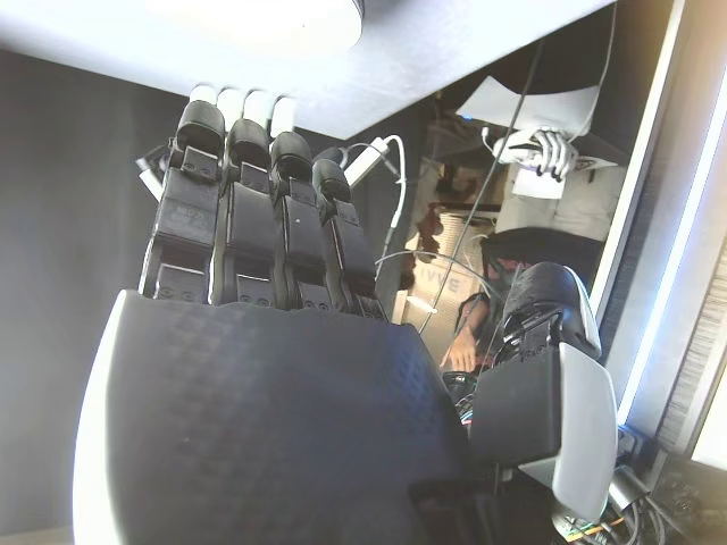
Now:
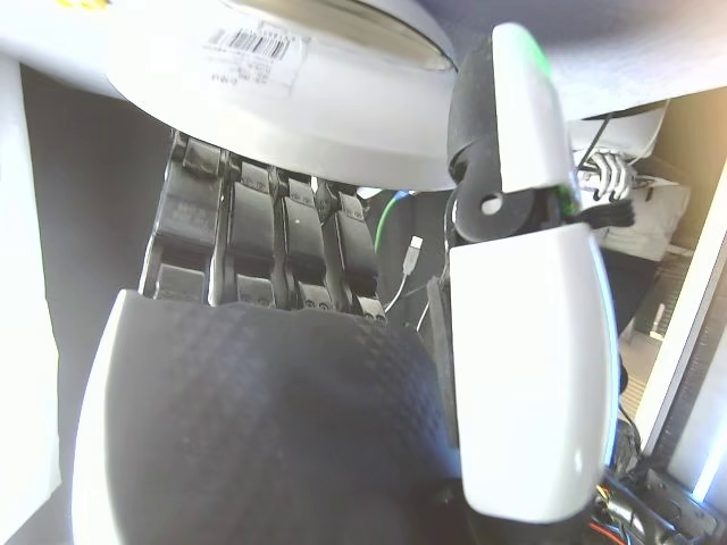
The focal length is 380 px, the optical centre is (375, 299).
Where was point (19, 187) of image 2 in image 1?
out of view
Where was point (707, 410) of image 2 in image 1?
[625, 340]
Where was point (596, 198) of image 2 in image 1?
[539, 173]
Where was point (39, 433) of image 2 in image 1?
out of view
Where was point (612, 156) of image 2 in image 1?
[553, 133]
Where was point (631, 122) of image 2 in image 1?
[567, 99]
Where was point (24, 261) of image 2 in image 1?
out of view
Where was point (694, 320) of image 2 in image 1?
[613, 259]
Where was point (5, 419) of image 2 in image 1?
out of view
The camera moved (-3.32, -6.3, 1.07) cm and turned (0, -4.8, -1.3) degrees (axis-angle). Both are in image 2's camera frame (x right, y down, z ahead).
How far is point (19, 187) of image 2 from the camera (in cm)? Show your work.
In image 1: out of view, so can't triangulate
Depth ≈ 51.8 cm
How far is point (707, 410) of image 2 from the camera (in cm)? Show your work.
In image 1: (625, 340)
Lens distortion: too large to triangulate
Depth ≈ 37.6 cm
